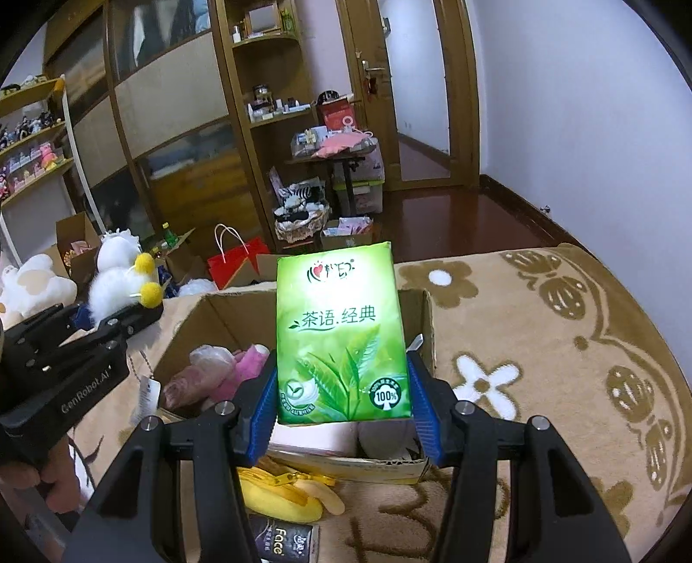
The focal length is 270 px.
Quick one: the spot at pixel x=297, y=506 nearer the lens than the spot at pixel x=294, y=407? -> no
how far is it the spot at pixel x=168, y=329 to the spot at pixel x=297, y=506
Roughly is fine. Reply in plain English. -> As the crow flies, the spot at pixel x=168, y=329 to the spot at pixel x=297, y=506 is 402 mm.
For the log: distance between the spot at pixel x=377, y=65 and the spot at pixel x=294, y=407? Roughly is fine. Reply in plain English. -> The spot at pixel x=377, y=65 and the spot at pixel x=294, y=407 are 1913 mm apart.
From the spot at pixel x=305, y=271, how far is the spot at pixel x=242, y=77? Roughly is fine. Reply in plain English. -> The 3D distance between the spot at pixel x=305, y=271 and the spot at pixel x=242, y=77 comes to 1354 mm.
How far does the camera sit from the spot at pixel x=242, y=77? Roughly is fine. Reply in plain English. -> The spot at pixel x=242, y=77 appears at a camera distance of 931 mm.
